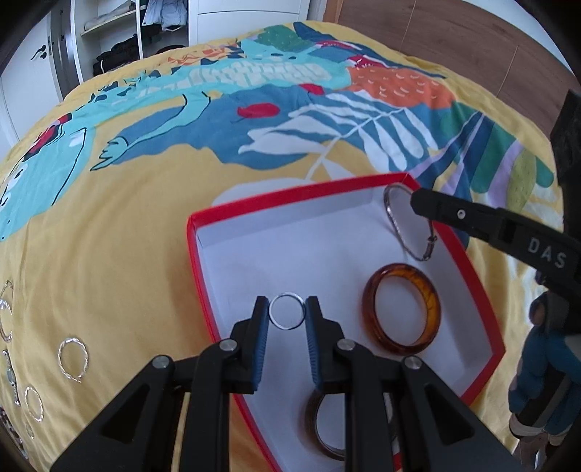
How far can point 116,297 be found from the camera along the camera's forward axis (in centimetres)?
13.4

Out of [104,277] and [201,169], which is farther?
[201,169]

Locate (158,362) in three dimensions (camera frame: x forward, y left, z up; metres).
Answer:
(0.064, 0.047, -0.043)

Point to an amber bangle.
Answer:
[401, 309]

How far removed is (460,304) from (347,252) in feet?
0.398

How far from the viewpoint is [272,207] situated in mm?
161

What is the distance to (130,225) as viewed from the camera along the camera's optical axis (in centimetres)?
16.4

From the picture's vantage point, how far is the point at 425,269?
176 millimetres

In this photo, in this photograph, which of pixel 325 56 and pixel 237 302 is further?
pixel 325 56

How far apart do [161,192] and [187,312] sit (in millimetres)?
119

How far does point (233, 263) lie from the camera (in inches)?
6.34

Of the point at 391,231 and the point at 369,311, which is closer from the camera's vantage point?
the point at 369,311

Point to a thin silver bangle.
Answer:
(406,226)

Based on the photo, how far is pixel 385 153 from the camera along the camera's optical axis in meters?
0.253

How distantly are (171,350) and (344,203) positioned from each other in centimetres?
18.1

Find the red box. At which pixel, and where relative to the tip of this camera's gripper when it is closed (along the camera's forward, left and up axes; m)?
(198, 275), offset (-0.009, 0.052, 0.017)

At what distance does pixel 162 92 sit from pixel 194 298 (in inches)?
16.40

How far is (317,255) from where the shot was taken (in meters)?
0.173

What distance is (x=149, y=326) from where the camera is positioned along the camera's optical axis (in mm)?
129

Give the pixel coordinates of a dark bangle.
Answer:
(326, 428)

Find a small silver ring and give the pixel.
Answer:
[286,316]

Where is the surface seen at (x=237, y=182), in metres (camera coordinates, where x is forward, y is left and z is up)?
(0.196, 0.046, 0.057)

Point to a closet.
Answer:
(120,32)
